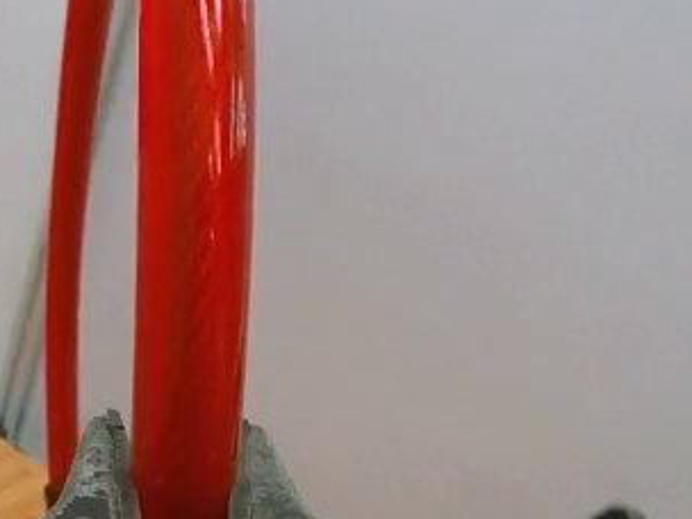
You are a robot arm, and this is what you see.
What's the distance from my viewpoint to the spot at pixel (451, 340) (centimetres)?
87.4 centimeters
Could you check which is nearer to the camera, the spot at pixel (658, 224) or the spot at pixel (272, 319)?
the spot at pixel (658, 224)
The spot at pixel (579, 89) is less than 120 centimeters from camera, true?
yes
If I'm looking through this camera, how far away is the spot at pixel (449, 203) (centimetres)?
86.9 centimeters
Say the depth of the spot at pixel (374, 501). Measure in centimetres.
91.3 centimeters
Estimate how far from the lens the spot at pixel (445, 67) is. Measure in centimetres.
86.3 centimeters
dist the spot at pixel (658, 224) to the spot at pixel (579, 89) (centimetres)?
12.2 centimeters
